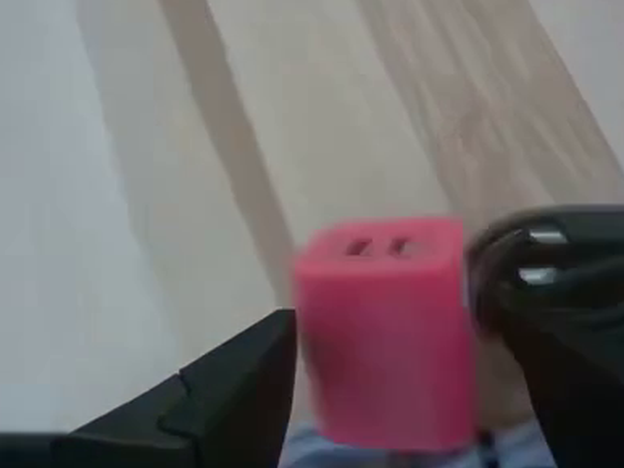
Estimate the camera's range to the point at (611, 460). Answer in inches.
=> 2.8 in.
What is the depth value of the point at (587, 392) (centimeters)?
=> 7.7 cm.
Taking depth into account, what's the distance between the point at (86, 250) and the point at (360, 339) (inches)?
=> 4.0 in.
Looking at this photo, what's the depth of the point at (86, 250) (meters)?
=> 0.166 m.
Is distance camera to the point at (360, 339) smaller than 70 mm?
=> Nope.
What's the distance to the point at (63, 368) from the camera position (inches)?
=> 6.2 in.
